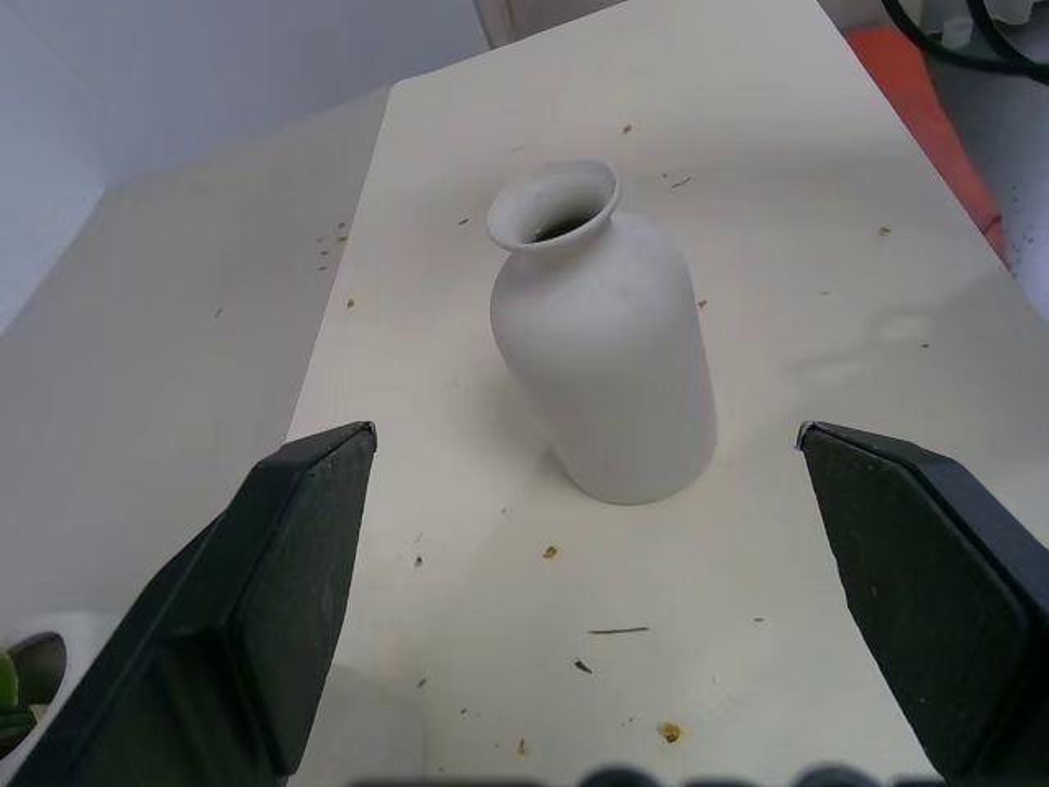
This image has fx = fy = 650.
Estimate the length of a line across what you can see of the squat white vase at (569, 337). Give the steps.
Real span ≈ 7.6 cm
Edges: (501, 349), (698, 315)
Span in pixels = √((698 - 501)² + (349 - 315)²) = 200 px
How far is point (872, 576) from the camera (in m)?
0.084
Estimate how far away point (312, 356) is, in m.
0.441
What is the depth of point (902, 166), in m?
0.358
